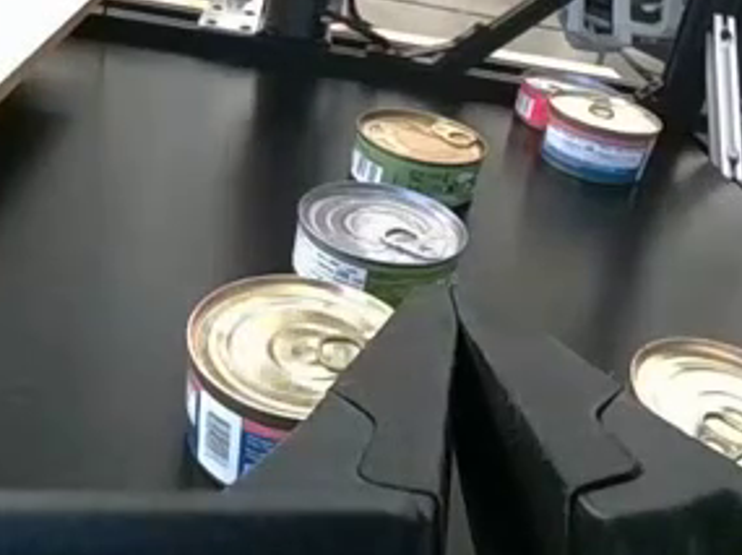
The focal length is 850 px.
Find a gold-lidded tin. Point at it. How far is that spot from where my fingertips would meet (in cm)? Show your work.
Where the fingertips would meet: at (459, 328), depth ≈ 11.0 cm
Gold-lidded tin: at (285, 360), depth ≈ 28.3 cm
Ahead = object depth - fingertip depth = 28.3 - 11.0 = 17.3 cm
Right of the fingertips ≈ -4.2 cm
Down from the fingertips ≈ 4.1 cm
Straight-line distance = √(ahead² + right² + down²) = √(17.3² + (-4.2)² + 4.1²) = 18.3 cm
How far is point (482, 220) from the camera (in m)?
0.526
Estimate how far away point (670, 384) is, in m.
0.322
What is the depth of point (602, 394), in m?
0.074
